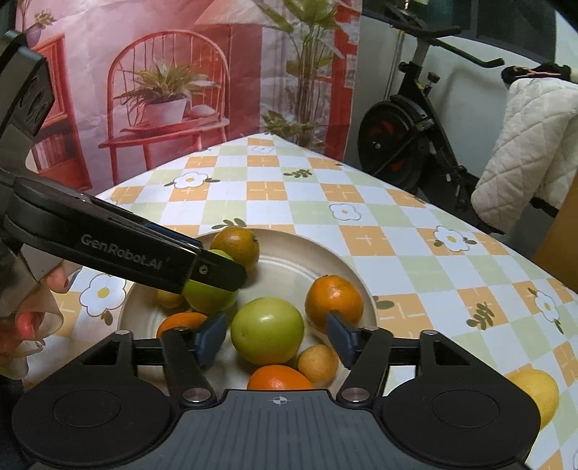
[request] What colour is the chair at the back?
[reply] The chair at the back is red.
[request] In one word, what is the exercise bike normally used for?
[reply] Exercise
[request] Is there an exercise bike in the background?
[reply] Yes, there is.
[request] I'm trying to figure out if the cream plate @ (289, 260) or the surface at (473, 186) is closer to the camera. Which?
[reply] cream plate @ (289, 260)
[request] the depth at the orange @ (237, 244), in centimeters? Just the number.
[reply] 22.2
